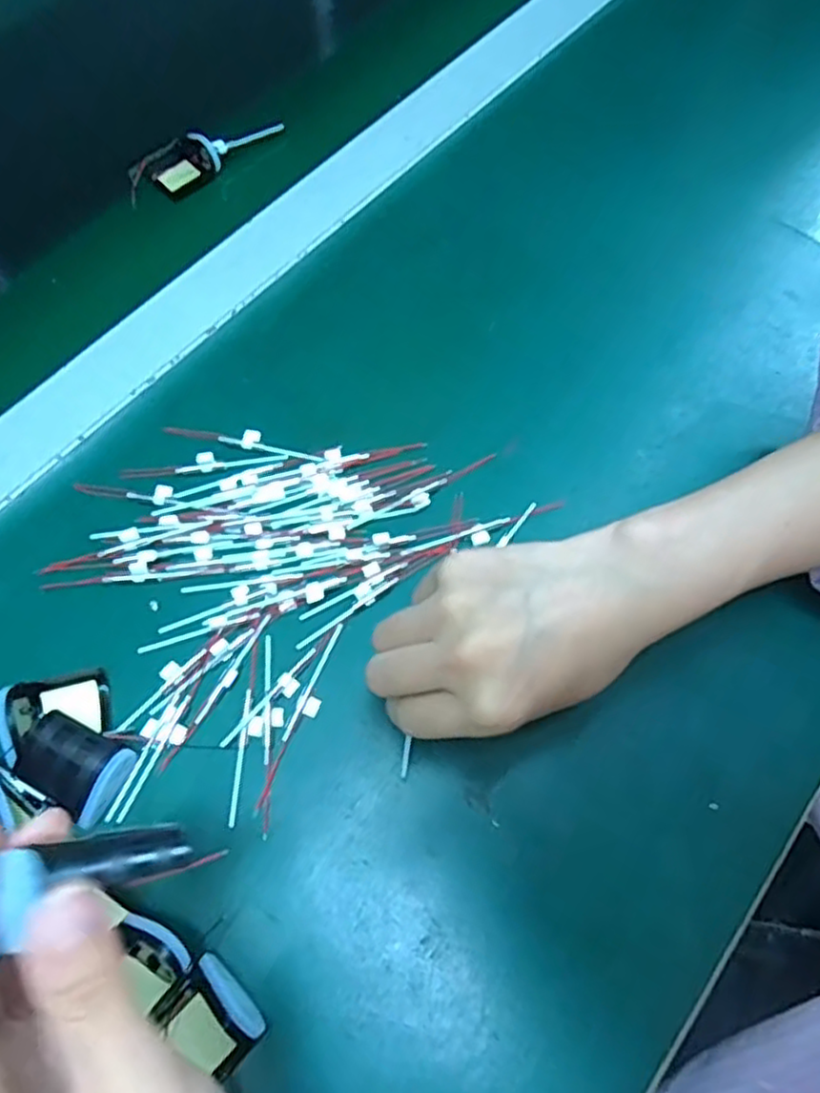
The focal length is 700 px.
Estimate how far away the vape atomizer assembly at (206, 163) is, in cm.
48.7
